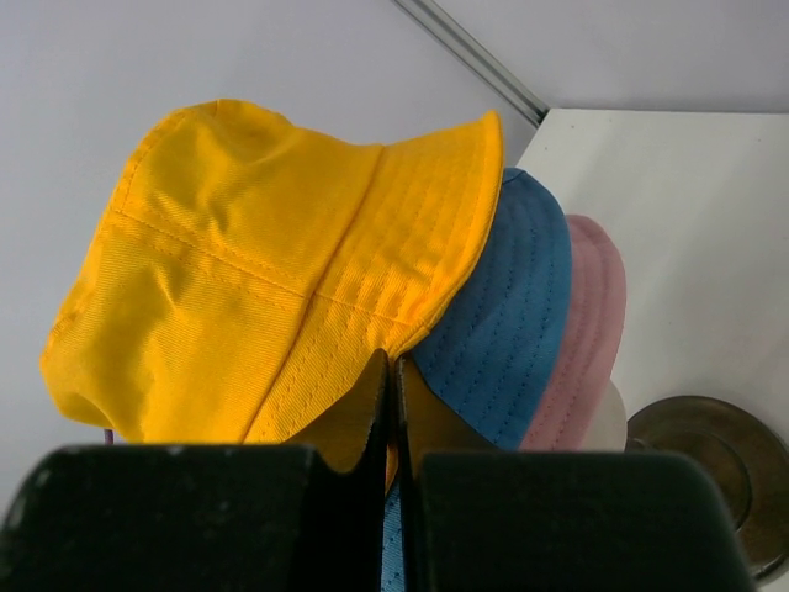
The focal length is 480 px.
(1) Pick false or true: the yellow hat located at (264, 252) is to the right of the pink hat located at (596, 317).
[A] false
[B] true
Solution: A
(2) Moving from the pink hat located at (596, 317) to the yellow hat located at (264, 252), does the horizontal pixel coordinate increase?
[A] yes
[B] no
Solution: B
